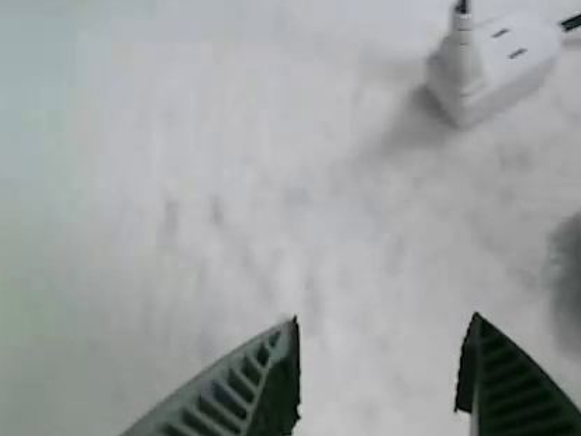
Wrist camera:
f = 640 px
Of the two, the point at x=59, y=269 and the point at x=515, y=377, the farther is the point at x=59, y=269.
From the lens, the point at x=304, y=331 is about 0.225m away.
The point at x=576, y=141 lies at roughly 0.226m from the camera.
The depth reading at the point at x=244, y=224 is 0.240m.
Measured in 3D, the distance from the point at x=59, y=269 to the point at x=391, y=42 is 0.155m.
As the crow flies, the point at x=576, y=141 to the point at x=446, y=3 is 0.074m.
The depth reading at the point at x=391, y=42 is 0.249m.
